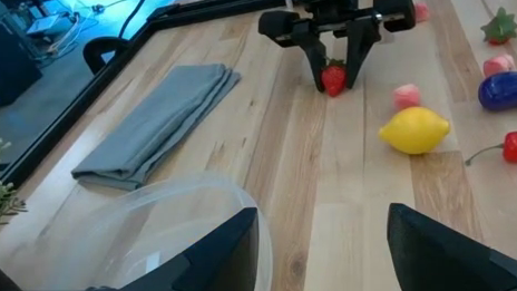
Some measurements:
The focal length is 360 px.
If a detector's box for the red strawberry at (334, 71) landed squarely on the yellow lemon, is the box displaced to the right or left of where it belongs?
right

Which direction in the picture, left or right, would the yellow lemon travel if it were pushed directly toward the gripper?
left

